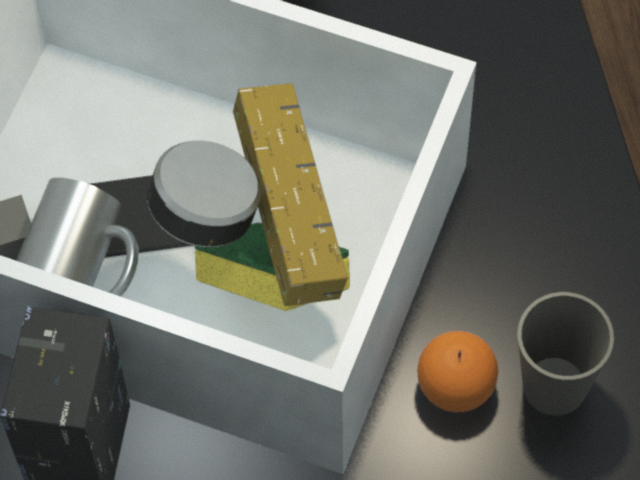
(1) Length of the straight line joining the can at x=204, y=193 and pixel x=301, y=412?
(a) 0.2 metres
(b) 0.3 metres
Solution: (a) 0.2 metres
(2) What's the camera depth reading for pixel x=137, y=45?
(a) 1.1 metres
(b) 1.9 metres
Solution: (b) 1.9 metres
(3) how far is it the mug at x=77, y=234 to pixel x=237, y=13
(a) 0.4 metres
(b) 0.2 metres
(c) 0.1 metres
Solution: (b) 0.2 metres
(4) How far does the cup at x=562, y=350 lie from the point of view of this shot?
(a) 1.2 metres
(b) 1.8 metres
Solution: (b) 1.8 metres
